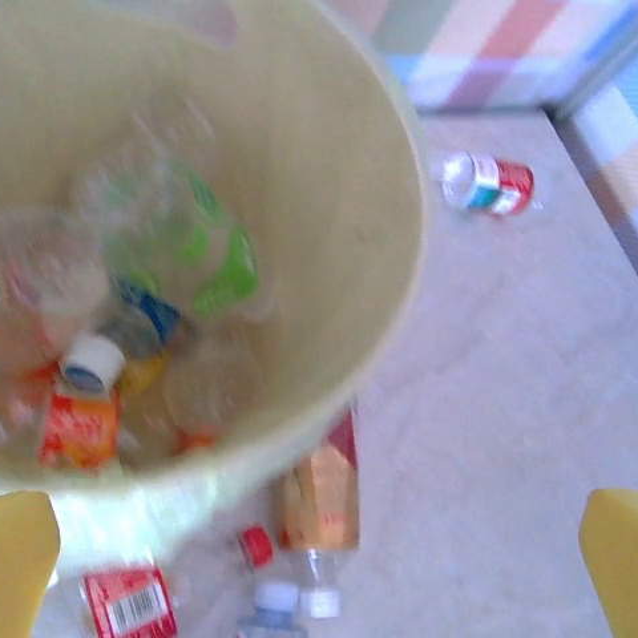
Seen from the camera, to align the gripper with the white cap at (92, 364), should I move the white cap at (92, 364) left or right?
Right

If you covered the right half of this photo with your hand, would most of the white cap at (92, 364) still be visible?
Yes

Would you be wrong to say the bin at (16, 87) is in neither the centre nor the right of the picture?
No

